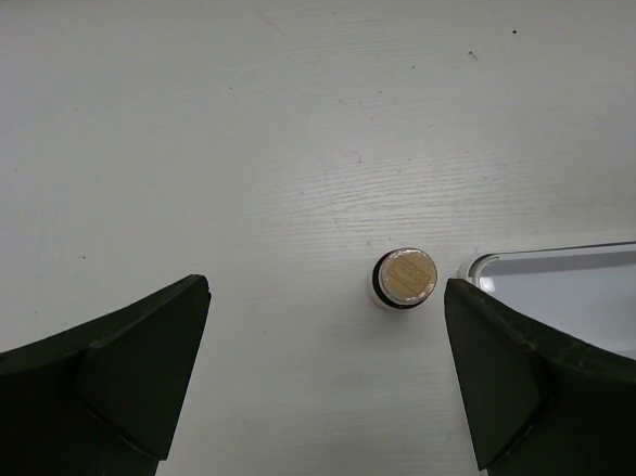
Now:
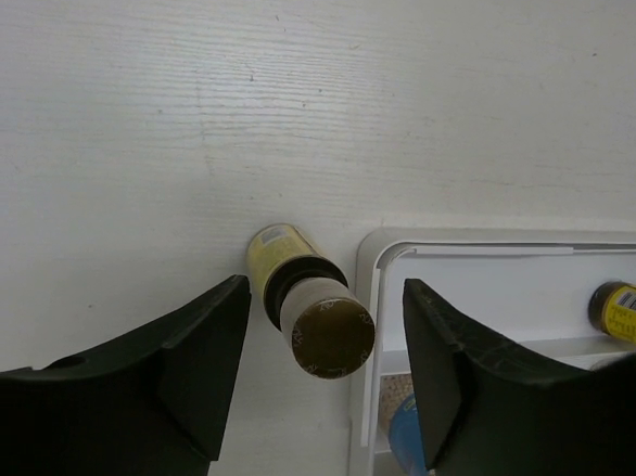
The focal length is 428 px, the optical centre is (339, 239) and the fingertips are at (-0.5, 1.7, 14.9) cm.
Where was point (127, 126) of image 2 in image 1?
[283, 205]
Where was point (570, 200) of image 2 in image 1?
out of view
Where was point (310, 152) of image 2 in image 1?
[408, 204]
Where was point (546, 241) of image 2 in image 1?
[628, 240]
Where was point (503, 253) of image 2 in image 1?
[582, 253]
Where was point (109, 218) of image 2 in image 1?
[275, 268]
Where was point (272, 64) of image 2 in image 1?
[373, 149]
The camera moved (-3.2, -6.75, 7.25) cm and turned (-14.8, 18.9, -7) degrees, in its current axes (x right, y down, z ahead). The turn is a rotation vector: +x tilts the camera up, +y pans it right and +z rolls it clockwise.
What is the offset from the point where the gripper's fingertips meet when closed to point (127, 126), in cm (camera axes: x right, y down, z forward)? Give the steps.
In image 1: (283, 205)
Lens distortion: small
Corrected for the turn = (283, 205) rotated by (14.8, -18.9, 7) degrees = (131, 60)
Shift in y = 60 - 126 = -66 px
Pixels from centre = 60 - 239 = -179 px
Depth = (focal length * move down - pixels from centre * move ahead) / shift = (428 * (-6.75) - (-179) * 7.25) / (-66) = (-2889 - (-1297.75)) / (-66) = -1591.25 / (-66) = 24.1 cm
Right of the camera: about -12.1 cm
Down from the camera: about -6.5 cm
Offset = (right, down, depth) - fingertips = (-12.1, -6.5, 24.1) - (-0.5, 1.7, 14.9) = (-11.6, -8.2, 9.2) cm
If I closed now, would that point be between the fingertips? no
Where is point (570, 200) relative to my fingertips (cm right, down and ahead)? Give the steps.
In image 1: out of view, so can't triangulate
Depth by eye: about 33.1 cm
Right of the camera: about 18.1 cm
Down from the camera: about -3.1 cm
Offset = (right, down, depth) - fingertips = (18.1, -3.1, 33.1) - (-0.5, 1.7, 14.9) = (18.6, -4.8, 18.2) cm
If I closed now, would that point be between the fingertips? no
